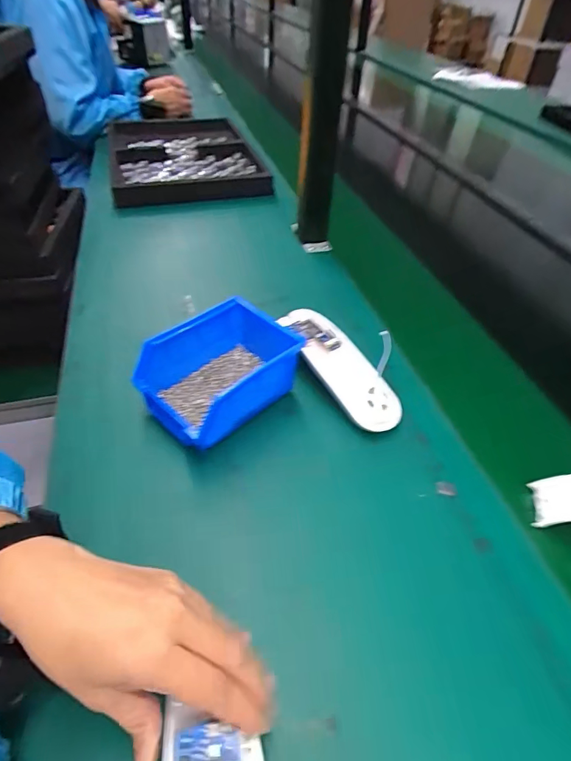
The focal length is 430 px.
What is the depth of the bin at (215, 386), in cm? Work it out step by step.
Edge pixels: (157, 421), (288, 328)
True size: about 16.2 cm
Size in the image = sqrt((288 - 157)^2 + (421 - 328)^2) = 161 px
Distance = focal length * true size / size in the image = 430 * 16.2 / 161 = 43.3 cm
